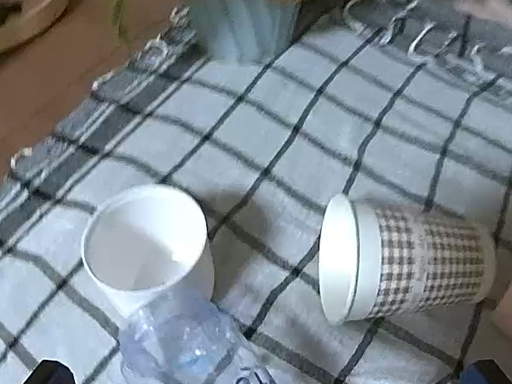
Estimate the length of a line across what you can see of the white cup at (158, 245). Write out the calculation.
True size ~ 6.8 cm
Endpoints: (84, 264), (207, 234)
Size in pixels = sqrt((207 - 84)**2 + (264 - 234)**2) = 127 px
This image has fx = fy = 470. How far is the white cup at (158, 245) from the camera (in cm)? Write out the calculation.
Distance from the camera = focal length * true size / size in pixels = 470 * 6.8 / 127 = 25.2 cm
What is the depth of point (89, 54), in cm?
44.6
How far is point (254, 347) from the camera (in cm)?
26.6
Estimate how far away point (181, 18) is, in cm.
45.5
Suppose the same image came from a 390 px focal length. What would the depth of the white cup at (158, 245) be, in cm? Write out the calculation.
Distance from the camera = focal length * true size / size in pixels = 390 * 6.8 / 127 = 20.9 cm
